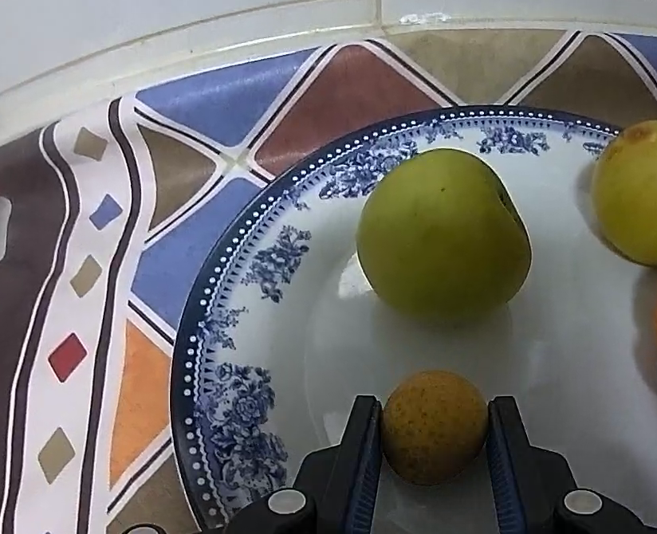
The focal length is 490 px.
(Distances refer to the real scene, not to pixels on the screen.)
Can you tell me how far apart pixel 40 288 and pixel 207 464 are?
0.122 meters

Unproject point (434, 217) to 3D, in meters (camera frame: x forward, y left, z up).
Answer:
(0.119, -0.026, 0.012)

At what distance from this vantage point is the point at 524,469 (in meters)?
0.081

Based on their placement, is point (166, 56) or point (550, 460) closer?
point (550, 460)

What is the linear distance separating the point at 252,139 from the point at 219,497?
144 millimetres

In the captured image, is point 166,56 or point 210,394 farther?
point 166,56

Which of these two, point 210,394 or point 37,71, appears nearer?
point 210,394

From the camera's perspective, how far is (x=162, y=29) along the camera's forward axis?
0.197m

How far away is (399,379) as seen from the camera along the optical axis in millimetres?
133

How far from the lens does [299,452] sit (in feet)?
0.397

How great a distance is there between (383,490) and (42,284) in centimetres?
16.3

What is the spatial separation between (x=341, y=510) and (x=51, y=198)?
0.206 m

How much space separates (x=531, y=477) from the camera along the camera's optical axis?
0.078m

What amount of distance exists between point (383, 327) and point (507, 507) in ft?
0.239

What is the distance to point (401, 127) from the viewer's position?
19.6 centimetres

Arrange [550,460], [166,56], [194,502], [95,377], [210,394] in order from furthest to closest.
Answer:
[166,56], [95,377], [210,394], [194,502], [550,460]

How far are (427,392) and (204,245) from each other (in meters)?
0.111

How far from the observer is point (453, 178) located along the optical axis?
12.1 cm

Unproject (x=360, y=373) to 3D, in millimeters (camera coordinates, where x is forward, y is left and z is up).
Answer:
(136, -9, -30)

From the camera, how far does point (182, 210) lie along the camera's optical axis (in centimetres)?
20.2

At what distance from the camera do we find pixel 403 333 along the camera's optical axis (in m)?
0.143

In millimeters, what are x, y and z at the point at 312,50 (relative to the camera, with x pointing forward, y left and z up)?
(188, 10, 88)

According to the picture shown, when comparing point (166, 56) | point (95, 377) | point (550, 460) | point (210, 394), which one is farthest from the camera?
point (166, 56)
